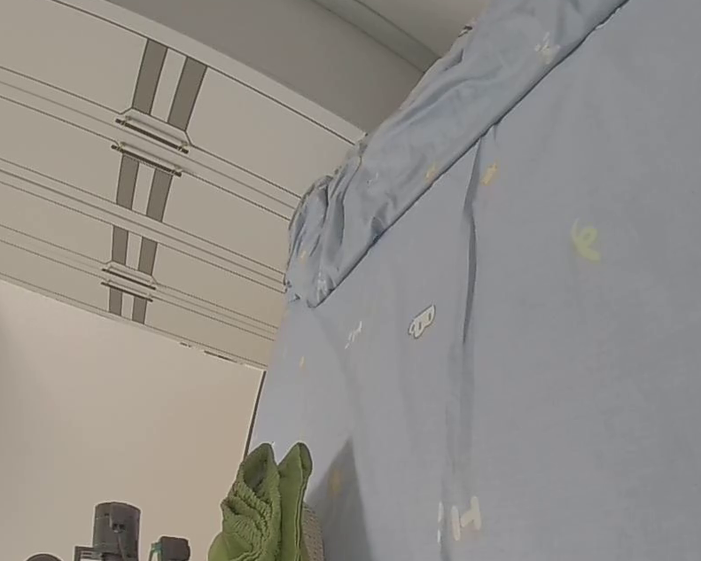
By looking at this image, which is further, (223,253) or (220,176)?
(223,253)

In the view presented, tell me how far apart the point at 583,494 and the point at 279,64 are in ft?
4.430

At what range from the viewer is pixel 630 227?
0.925 ft

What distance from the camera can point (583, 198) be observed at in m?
0.348

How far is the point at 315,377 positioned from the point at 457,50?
63.7 cm

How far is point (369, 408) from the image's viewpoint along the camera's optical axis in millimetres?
551

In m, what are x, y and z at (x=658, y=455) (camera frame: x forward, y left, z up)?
(0.183, -0.150, -0.082)

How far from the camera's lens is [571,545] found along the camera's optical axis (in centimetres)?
20.5

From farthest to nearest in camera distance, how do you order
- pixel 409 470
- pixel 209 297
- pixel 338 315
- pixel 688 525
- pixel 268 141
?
1. pixel 209 297
2. pixel 268 141
3. pixel 338 315
4. pixel 409 470
5. pixel 688 525

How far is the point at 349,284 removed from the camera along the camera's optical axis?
2.914ft

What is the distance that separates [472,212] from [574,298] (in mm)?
243

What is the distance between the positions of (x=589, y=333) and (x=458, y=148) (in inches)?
17.72

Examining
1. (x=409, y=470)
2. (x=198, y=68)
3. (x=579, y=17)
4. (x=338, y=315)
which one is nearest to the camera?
(x=409, y=470)

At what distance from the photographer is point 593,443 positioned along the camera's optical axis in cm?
22.6

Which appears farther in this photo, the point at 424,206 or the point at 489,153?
the point at 424,206

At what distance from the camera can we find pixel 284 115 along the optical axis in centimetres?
135.5

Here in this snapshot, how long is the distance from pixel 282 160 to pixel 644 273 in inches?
52.73

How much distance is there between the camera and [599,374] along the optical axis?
0.246 m

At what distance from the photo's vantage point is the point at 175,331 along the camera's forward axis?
93.70 inches

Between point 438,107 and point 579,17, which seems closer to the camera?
point 579,17

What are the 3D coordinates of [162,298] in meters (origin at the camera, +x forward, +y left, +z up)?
(2.173, 0.843, -0.046)

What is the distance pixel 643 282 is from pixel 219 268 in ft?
6.018

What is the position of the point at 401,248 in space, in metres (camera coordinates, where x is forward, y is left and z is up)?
(0.702, -0.072, 0.047)
